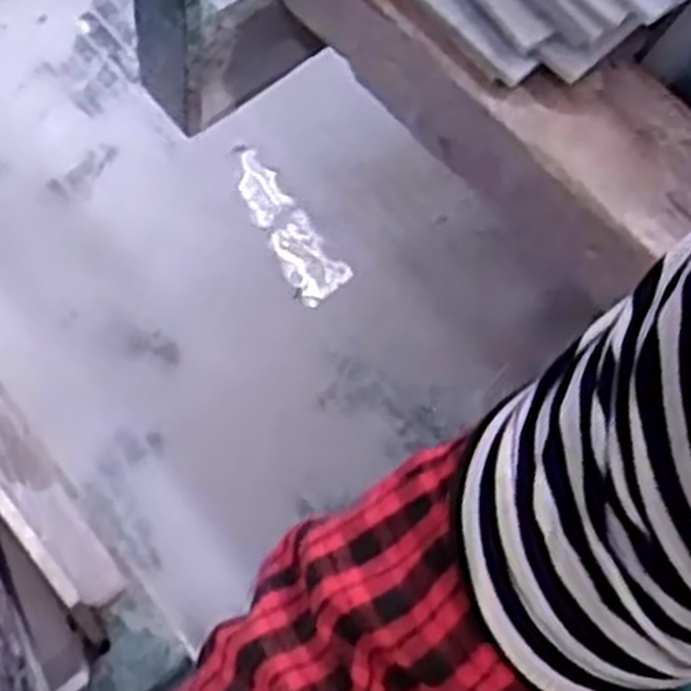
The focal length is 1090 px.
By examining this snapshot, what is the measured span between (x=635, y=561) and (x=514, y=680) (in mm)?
52

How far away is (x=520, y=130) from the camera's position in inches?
25.45

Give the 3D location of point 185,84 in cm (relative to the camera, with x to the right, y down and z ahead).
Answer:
(-11.0, -17.9, 73.2)

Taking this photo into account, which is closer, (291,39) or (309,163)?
(291,39)

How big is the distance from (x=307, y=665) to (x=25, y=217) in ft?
3.422

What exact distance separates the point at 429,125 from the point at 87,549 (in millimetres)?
415

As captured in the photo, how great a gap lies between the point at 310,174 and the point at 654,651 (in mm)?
1096

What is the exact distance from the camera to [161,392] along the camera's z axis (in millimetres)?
1229

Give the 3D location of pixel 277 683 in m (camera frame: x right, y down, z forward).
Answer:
(-0.020, 0.096, 0.325)

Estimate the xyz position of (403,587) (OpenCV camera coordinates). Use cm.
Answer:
(1.6, 6.7, 31.5)

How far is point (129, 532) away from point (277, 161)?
1.562 feet

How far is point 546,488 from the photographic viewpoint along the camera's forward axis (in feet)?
0.947

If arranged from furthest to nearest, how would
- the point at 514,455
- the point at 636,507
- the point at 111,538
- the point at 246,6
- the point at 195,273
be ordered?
1. the point at 195,273
2. the point at 111,538
3. the point at 246,6
4. the point at 514,455
5. the point at 636,507

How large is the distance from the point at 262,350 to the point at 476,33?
2.302ft

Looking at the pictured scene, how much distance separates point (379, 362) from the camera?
51.82 inches

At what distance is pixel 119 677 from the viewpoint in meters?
0.964

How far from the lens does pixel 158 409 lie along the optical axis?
3.998 ft

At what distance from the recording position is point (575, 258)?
685 mm

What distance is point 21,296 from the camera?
1.221m

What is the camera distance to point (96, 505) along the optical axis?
1.185 meters

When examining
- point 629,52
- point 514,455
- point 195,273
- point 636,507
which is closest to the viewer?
point 636,507

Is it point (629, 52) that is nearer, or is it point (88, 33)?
point (629, 52)

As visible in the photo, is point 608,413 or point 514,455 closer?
point 608,413
